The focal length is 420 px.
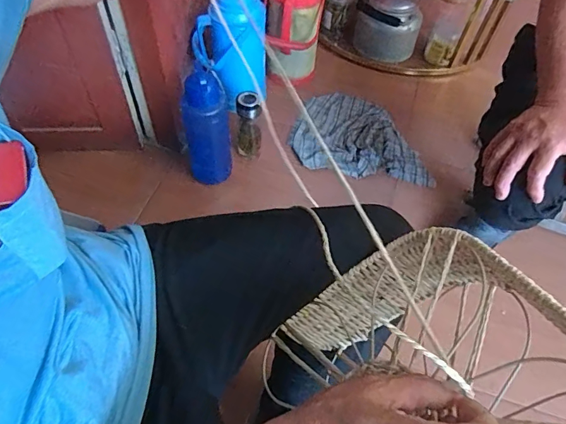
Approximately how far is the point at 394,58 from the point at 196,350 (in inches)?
50.51

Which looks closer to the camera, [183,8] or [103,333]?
[103,333]

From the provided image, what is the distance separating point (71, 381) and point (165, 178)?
79.5 cm

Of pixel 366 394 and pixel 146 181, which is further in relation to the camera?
pixel 146 181

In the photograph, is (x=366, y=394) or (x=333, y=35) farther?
(x=333, y=35)

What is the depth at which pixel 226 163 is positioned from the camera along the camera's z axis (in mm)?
1056

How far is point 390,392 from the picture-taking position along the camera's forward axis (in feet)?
0.958

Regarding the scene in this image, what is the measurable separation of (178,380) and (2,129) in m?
0.274

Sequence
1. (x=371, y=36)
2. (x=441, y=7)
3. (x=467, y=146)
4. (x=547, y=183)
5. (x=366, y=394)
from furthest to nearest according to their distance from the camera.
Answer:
(x=441, y=7) → (x=371, y=36) → (x=467, y=146) → (x=547, y=183) → (x=366, y=394)

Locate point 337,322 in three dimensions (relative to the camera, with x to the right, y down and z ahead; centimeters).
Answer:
(6.6, 13.6, 52.0)

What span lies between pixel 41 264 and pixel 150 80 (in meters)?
0.774

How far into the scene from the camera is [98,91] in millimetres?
996

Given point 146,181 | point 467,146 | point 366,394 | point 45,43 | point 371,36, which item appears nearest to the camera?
point 366,394

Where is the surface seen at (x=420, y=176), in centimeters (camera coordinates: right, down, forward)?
(36.9, -9.4, 113.8)

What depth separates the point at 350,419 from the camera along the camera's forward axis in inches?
10.76

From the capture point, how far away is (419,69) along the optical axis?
4.545 ft

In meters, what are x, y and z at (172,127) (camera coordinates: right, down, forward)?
(-0.285, -0.218, 1.089)

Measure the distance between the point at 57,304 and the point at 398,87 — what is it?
1248 millimetres

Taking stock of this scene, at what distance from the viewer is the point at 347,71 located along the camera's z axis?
1409 millimetres

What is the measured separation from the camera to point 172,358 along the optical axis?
430 millimetres

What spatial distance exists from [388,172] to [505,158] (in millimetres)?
514

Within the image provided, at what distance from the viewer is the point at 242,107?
1018 mm

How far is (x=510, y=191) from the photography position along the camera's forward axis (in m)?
0.653
